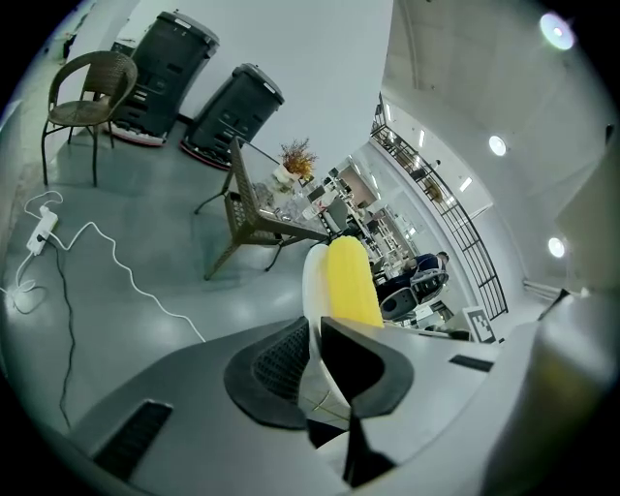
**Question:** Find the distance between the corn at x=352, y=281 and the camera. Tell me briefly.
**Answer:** Estimated at 13.2 cm.

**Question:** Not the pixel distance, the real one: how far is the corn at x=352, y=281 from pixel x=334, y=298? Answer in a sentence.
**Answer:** My estimate is 2.3 cm.

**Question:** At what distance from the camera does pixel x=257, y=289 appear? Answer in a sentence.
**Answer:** The depth is 107.2 cm.

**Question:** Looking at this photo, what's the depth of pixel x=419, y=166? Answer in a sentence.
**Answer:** Pixel x=419, y=166 sits about 388.3 cm away.

